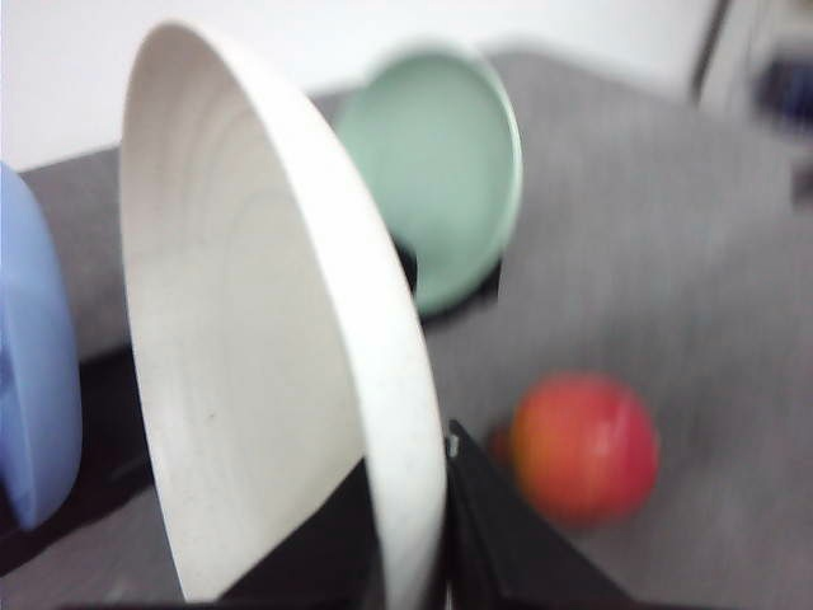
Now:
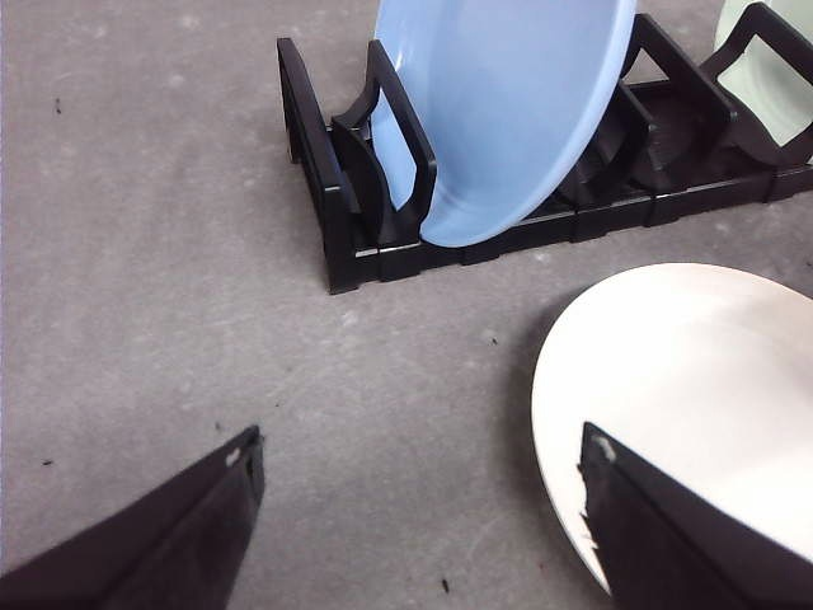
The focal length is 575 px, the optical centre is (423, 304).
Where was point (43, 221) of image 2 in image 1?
out of view
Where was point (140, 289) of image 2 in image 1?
out of view
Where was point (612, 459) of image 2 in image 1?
on the gripper
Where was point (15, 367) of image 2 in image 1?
out of view
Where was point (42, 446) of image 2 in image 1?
out of view
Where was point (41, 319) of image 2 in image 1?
out of view
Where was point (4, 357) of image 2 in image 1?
out of view
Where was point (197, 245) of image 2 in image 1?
out of view
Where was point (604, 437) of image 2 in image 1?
on the gripper
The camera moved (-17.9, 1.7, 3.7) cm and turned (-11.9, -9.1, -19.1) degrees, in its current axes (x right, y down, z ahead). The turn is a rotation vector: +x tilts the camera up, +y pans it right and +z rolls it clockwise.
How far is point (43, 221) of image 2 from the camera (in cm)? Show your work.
Match in image 1: out of view, so can't triangulate
Estimated depth ≈ 33.1 cm
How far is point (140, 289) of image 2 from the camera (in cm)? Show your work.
Match in image 1: out of view, so can't triangulate
Estimated depth ≈ 31.2 cm
